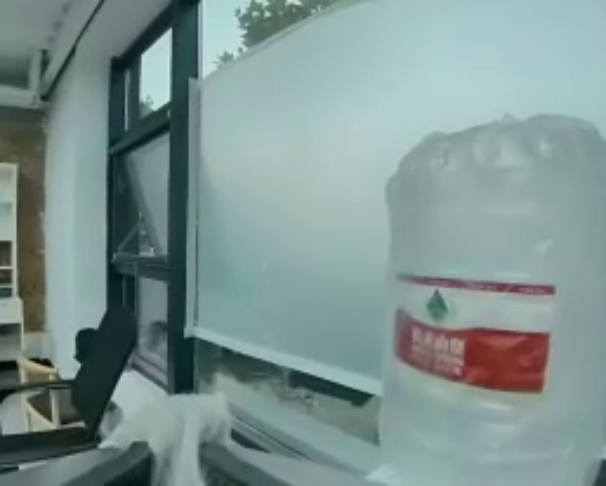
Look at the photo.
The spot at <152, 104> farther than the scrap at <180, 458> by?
approximately 6.4 feet
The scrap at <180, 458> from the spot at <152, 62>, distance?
approximately 8.2 feet
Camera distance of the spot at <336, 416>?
approximately 4.1 feet
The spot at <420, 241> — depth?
approximately 1.3 feet
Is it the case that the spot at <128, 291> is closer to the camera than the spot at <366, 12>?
no
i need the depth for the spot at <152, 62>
approximately 6.7 feet
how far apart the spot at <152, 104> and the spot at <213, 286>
approximately 4.2 feet
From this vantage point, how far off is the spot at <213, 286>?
approximately 5.2 feet
